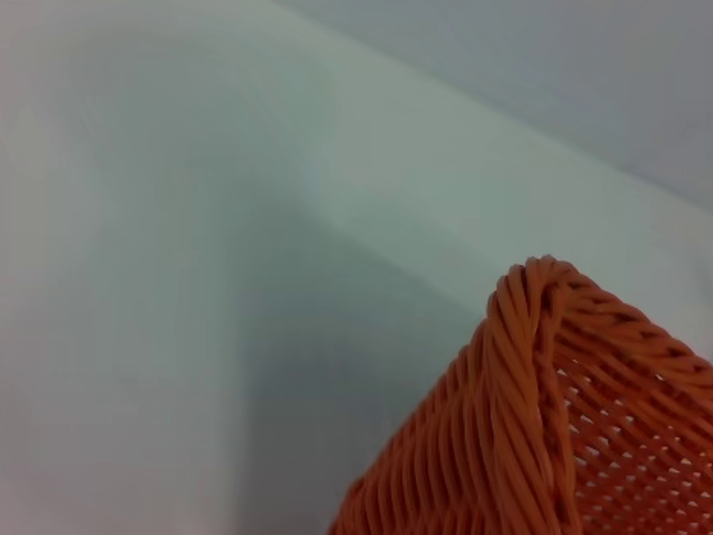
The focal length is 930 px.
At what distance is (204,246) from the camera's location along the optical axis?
0.302 m

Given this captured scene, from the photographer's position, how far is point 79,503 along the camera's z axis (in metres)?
0.231

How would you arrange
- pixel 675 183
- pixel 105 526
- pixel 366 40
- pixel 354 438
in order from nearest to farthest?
1. pixel 105 526
2. pixel 354 438
3. pixel 366 40
4. pixel 675 183

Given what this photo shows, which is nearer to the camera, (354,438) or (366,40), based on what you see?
(354,438)

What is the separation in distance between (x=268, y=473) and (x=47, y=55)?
0.147 metres

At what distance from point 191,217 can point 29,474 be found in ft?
0.348

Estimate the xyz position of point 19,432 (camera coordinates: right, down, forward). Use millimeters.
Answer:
(-83, 40, 227)

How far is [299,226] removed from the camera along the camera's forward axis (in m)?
0.342

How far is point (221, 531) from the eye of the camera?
0.846 feet

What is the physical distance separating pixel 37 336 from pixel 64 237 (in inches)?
1.33

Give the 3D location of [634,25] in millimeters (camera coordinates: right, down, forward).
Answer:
(134, -117, 453)

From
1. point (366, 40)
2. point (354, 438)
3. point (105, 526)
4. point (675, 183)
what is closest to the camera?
point (105, 526)

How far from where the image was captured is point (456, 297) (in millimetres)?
396

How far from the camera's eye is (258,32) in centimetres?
37.8

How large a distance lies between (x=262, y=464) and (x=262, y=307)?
0.055m

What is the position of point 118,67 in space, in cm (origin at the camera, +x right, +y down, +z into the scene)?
(-8.0, -6.7, 31.0)

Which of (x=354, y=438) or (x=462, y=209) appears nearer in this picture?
(x=354, y=438)

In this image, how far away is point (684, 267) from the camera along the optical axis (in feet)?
1.978

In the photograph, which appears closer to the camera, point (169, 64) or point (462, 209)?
point (169, 64)

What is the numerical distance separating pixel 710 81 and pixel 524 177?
115 millimetres

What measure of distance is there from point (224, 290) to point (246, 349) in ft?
0.068

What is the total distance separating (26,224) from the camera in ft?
0.839

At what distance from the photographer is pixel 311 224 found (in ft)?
1.142
